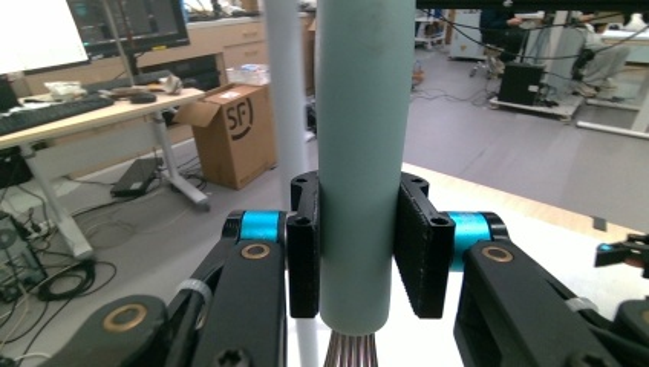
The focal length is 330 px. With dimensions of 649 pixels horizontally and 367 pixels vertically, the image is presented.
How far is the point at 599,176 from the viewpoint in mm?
2065

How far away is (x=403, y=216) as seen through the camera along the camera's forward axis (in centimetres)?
9.2

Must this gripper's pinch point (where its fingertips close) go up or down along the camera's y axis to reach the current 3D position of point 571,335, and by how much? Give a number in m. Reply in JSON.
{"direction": "down", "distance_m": 0.016}

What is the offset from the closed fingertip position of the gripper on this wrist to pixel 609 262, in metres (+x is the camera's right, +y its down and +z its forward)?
(0.375, 0.101, 0.329)

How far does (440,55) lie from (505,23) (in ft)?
6.713

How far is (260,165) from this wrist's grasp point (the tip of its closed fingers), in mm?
2072

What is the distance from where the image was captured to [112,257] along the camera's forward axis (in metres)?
1.517

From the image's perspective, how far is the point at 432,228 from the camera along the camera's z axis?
75 mm

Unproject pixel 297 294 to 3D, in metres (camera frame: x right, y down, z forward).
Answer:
(-0.006, 0.027, 0.081)

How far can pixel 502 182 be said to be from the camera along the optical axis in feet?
6.583

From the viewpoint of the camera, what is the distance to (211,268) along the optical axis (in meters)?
0.073

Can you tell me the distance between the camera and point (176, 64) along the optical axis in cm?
237.5

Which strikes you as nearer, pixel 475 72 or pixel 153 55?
pixel 153 55

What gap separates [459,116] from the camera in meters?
3.047

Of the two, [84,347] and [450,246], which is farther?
[450,246]

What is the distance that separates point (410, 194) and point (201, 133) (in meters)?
1.953

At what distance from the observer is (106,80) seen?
1802mm

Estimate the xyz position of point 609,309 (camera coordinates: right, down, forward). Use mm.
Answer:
(420, 187, 482)

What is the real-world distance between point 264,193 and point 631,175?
2.301 m

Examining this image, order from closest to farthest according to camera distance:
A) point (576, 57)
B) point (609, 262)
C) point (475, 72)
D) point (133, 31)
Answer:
1. point (609, 262)
2. point (133, 31)
3. point (576, 57)
4. point (475, 72)

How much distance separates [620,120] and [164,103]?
358.1 cm

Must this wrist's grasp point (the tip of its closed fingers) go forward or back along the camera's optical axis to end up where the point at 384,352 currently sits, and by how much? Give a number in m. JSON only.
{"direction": "forward", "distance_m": 0.315}

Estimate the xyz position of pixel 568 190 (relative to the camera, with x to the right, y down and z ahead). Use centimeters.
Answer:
(143.9, 4.7, 192.7)

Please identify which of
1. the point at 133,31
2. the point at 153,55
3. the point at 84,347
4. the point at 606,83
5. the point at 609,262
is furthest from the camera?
the point at 606,83

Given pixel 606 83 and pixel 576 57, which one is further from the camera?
pixel 606 83

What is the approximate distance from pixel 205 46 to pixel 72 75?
1066 mm

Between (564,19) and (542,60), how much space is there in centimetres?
38.1
